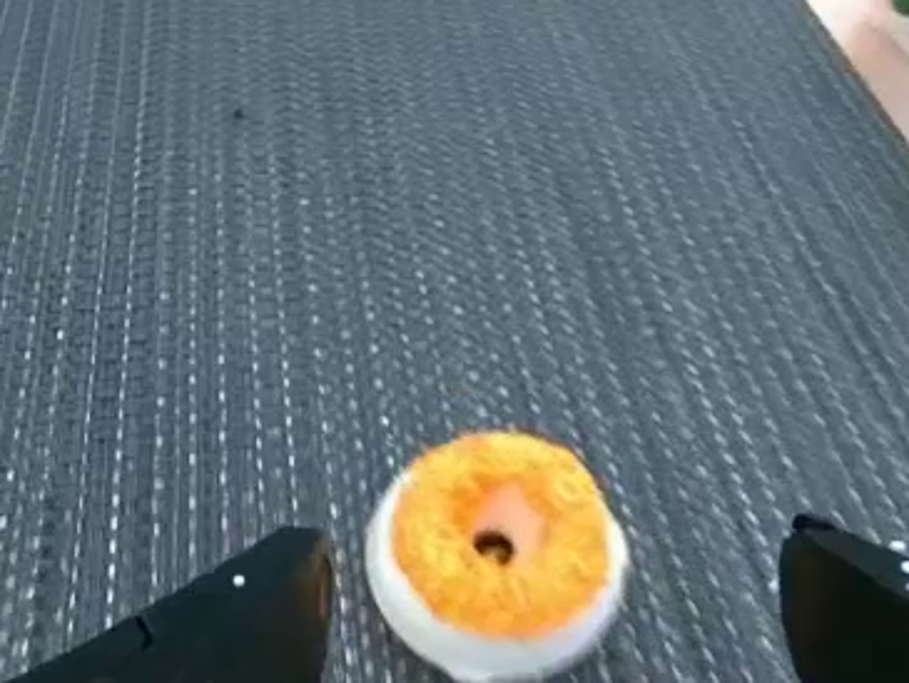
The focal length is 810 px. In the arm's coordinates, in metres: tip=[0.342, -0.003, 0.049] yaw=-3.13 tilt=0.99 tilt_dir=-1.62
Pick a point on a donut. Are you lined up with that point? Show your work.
Donut: at (499, 549)
Going straight down, the gripper lands at: (515, 650)
Error right in the image ≈ -0.003 m
Error up in the image ≈ 0.020 m
Image right, in the arm's axes = (cos(yaw), sin(yaw)) = (cos(-3.13), sin(-3.13)) = (-1.000, -0.012)
Image up, in the arm's axes = (-sin(yaw), cos(yaw)) = (0.012, -1.000)
Move = error right * image right + error up * image up = -0.003 * (-1.000, -0.012) + 0.020 * (0.012, -1.000) = (0.003, -0.020) m
Goal = tip + move = (0.342, -0.003) + (0.003, -0.020) = (0.345, -0.023) m
Length of the move = sqrt(0.003^2 + (-0.020)^2) = 0.02022 m
Lined up (within 0.02 m)? 0.02022 >= 0.02, so no
